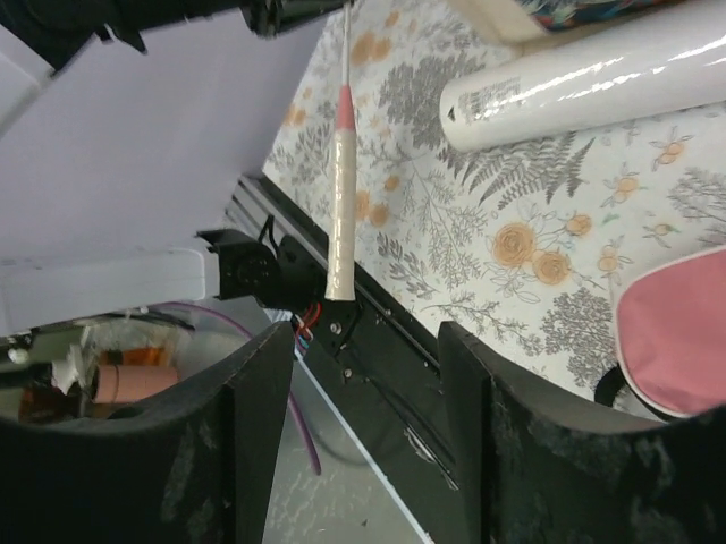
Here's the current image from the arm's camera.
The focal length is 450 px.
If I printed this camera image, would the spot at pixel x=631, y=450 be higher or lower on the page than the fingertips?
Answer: lower
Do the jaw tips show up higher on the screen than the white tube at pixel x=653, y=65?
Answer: no
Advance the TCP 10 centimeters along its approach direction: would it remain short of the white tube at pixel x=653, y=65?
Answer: yes
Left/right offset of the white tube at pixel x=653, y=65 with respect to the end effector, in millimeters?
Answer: right: 183 millimeters
